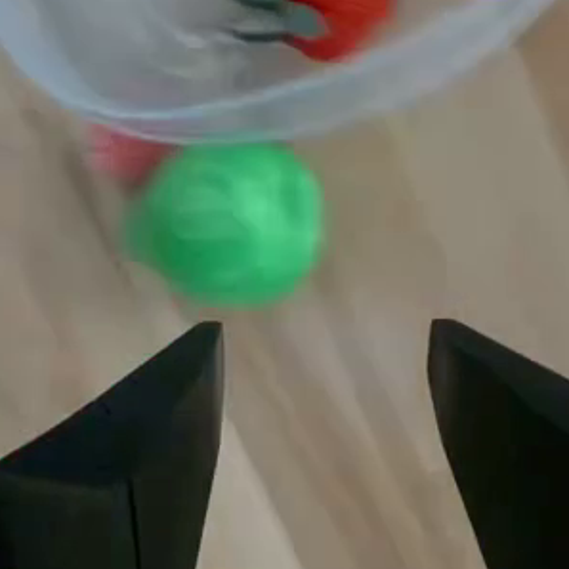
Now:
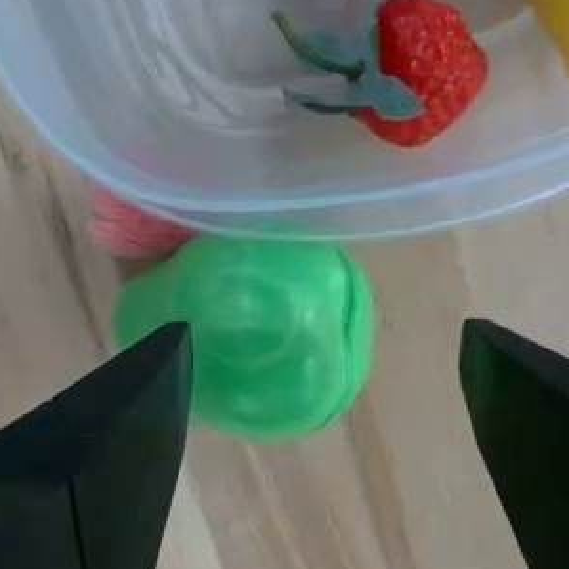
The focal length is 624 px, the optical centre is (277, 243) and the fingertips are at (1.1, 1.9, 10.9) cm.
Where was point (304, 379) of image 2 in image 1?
[271, 253]
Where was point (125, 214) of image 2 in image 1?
[110, 140]
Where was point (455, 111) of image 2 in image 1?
[365, 26]
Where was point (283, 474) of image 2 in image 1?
[270, 342]
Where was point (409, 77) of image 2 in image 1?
[317, 3]
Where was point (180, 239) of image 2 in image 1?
[156, 154]
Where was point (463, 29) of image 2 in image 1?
out of view
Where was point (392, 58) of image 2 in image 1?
out of view
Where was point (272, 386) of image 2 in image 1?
[245, 262]
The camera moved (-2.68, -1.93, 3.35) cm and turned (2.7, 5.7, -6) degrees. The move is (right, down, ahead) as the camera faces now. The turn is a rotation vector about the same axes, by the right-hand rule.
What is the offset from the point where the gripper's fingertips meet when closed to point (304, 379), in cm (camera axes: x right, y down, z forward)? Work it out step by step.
Match in image 1: (271, 253)
Lens distortion: small
Without the rotation = (271, 253) rotated by (-2.7, -5.7, 6) degrees = (206, 279)
Parallax in y = 279 - 379 = -100 px
Pixels from centre = 279 - 243 = 36 px
Depth = (focal length * move down - pixels from centre * move ahead) / parallax = (624 * (-1.93) - 36 * 3.35) / (-100) = (-1204.32 - 120.6) / (-100) = -1324.92 / (-100) = 13.2 cm
Right of the camera = (x - centre x) * depth / focal length = (304 - 277) * 13.2 / 624 = 0.6 cm
Down from the camera = (y - centre y) * depth / focal length = (379 - 243) * 13.2 / 624 = 2.9 cm
From the fingertips = (right, down, depth) - fingertips = (0.6, 2.9, 13.2) - (1.1, 1.9, 10.9) = (-0.5, 1.0, 2.3) cm
Between the fingers? no
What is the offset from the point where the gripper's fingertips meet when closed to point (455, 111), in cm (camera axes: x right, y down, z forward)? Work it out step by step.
Match in image 1: (365, 26)
Lens distortion: small
Without the rotation = (365, 26) rotated by (-2.7, -5.7, 6) degrees = (322, 67)
Parallax in x = 322 - 455 = -133 px
Pixels from centre = 322 - 277 = 45 px
Depth = (focal length * move right - pixels from centre * move ahead) / parallax = (624 * (-2.68) - 45 * 3.35) / (-133) = (-1672.32 - 150.75) / (-133) = -1823.07 / (-133) = 13.7 cm
Right of the camera = (x - centre x) * depth / focal length = (455 - 277) * 13.7 / 624 = 3.9 cm
Down from the camera = (y - centre y) * depth / focal length = (111 - 243) * 13.7 / 624 = -2.9 cm
From the fingertips = (right, down, depth) - fingertips = (3.9, -2.9, 13.7) - (1.1, 1.9, 10.9) = (2.8, -4.8, 2.8) cm
Between the fingers? no
